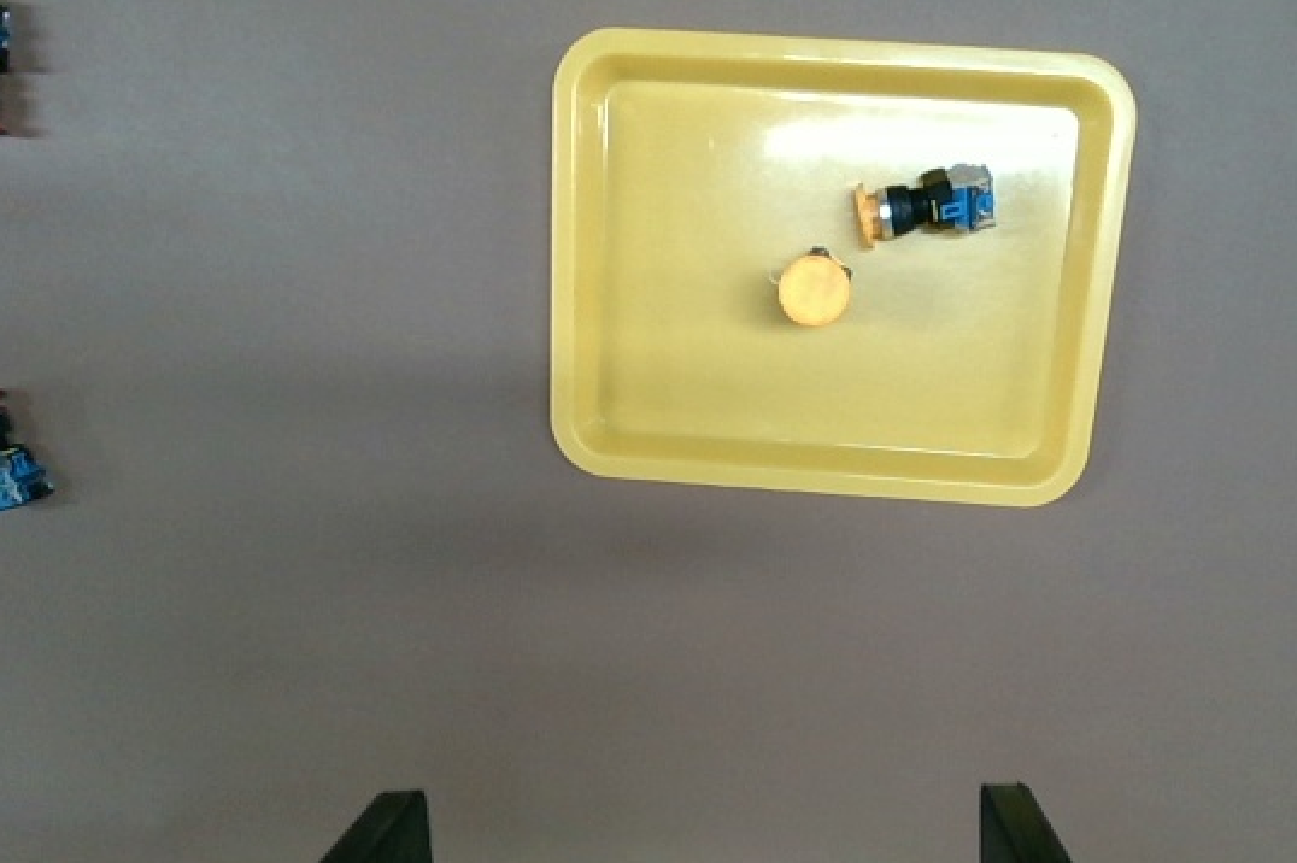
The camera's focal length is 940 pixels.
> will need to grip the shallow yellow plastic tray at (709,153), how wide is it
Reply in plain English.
The breadth of the shallow yellow plastic tray at (709,153) is about 33.1 cm.
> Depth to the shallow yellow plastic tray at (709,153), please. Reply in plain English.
The shallow yellow plastic tray at (709,153) lies at roughly 56.4 cm from the camera.
